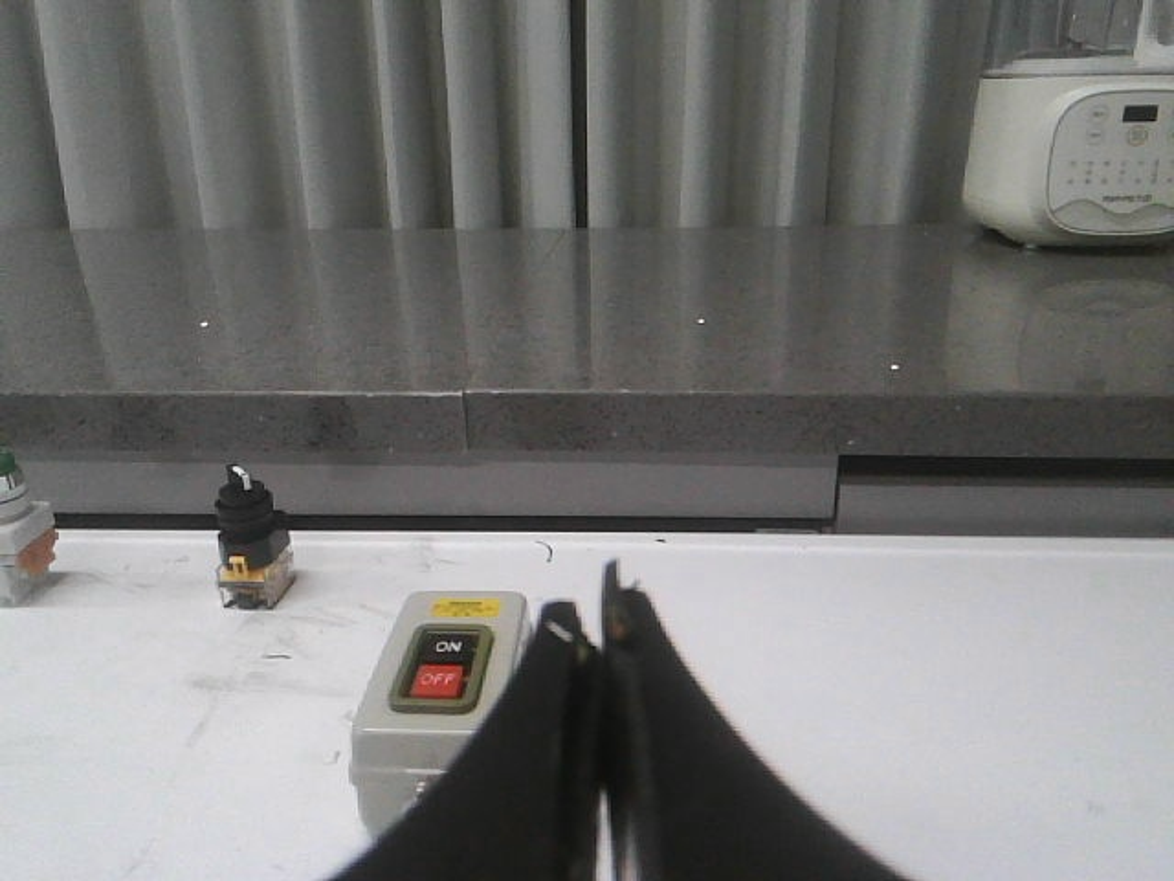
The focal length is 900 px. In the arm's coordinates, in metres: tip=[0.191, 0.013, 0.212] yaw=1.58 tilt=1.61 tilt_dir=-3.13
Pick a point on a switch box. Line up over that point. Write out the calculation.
Switch box: pixel (441, 709)
Where the gripper would land: below the image
Gap right in the image ≈ -0.066 m
Gap up in the image ≈ 0.179 m
Image right, in the arm's axes = (cos(yaw), sin(yaw)) = (cos(1.58), sin(1.58)) = (-0.009, 1.000)
Image up, in the arm's axes = (-sin(yaw), cos(yaw)) = (-1.000, -0.009)
Move = gap right · image right + gap up · image up = -0.066 · (-0.009, 1.000) + 0.179 · (-1.000, -0.009) = (-0.178, -0.068) m
Goal = tip + move = (0.191, 0.013) + (-0.178, -0.068) = (0.013, -0.055) m
Distance to move = √((-0.178)² + (-0.068)²) = 0.191 m
Already lined up (within 0.02 m)? 0.191 ≥ 0.02, so no
